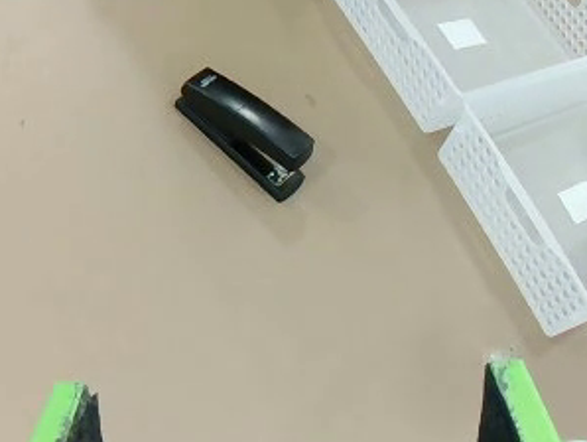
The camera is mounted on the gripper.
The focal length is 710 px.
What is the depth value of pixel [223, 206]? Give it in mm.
542 mm.
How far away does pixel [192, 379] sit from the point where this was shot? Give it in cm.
47.3 cm.
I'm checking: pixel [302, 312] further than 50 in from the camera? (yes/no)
No.
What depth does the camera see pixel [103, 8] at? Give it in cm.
59.3 cm.
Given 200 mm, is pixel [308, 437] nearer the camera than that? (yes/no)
No.
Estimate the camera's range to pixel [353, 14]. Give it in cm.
67.1 cm.
